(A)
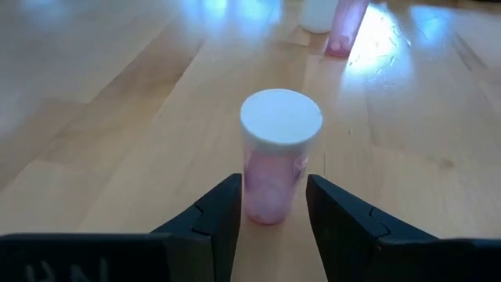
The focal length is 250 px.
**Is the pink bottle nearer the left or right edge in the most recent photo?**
Right

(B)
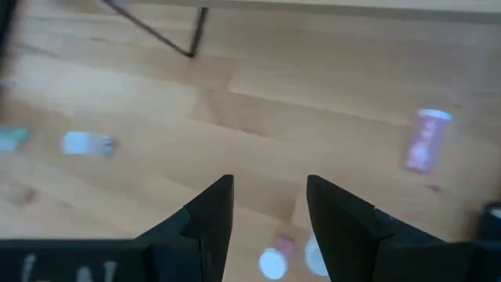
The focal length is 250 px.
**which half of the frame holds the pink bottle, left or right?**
Right

